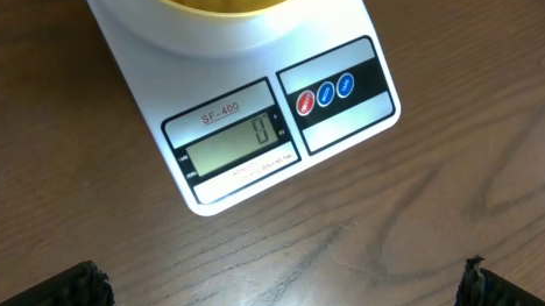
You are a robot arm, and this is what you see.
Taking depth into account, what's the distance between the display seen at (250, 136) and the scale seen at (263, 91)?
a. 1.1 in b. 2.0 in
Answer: a
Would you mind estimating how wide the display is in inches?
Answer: 0.7 in
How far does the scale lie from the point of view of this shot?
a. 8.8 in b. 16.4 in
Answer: a
